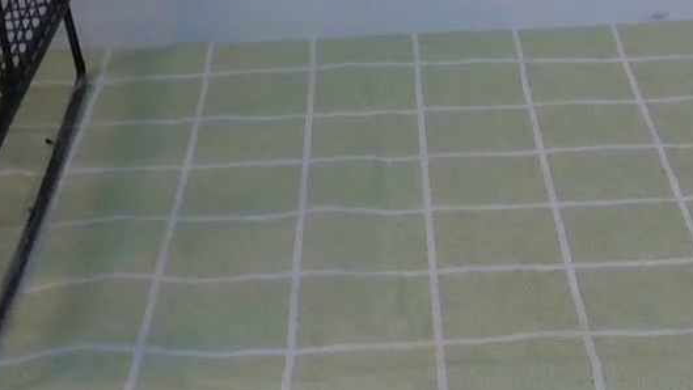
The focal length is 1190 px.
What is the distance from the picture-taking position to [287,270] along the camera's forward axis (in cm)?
46.8

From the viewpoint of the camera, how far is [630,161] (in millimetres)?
523

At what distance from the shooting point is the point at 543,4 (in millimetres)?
642

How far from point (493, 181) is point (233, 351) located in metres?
0.152

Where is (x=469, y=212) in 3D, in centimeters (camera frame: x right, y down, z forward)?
(5.2, 0.7, 49.7)

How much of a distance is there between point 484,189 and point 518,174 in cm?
2.0

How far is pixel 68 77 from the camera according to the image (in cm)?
61.4

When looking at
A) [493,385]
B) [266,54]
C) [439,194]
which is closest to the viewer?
[493,385]

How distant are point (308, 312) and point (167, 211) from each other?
98mm

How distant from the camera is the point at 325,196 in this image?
0.514 m

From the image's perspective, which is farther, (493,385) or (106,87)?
(106,87)

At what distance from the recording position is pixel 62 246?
49.1 centimetres

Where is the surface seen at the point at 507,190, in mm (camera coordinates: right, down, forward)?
(70, -2, 510)

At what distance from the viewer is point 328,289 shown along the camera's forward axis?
17.95 inches

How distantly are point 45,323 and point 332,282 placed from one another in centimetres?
10.7

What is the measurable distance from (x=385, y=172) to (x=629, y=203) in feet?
0.355

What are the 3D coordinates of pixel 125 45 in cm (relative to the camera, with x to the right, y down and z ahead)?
(-11.8, -8.0, 65.6)

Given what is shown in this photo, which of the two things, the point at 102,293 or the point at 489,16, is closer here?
the point at 102,293

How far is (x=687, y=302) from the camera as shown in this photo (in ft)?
1.423

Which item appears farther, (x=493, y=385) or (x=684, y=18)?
(x=684, y=18)

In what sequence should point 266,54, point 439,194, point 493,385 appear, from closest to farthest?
1. point 493,385
2. point 439,194
3. point 266,54

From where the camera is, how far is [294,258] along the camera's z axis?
47.5 cm

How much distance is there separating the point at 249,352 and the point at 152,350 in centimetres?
3.5
